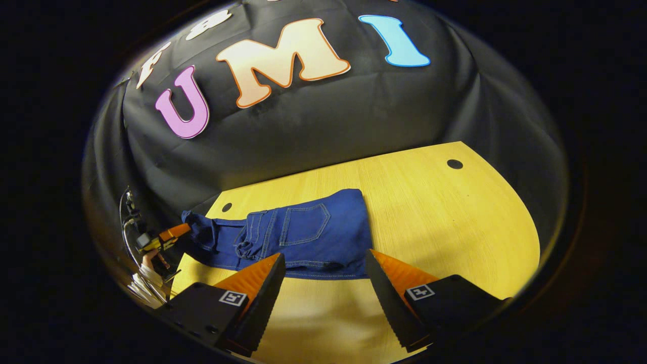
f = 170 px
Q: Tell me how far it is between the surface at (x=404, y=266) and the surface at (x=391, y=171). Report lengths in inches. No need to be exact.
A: 18
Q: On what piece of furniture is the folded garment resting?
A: On the wooden table.
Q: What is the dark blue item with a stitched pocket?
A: It is a folded pair of jeans.
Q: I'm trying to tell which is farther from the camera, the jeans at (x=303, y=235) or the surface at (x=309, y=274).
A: jeans at (x=303, y=235)
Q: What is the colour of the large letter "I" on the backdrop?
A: The letter "I" is light blue.
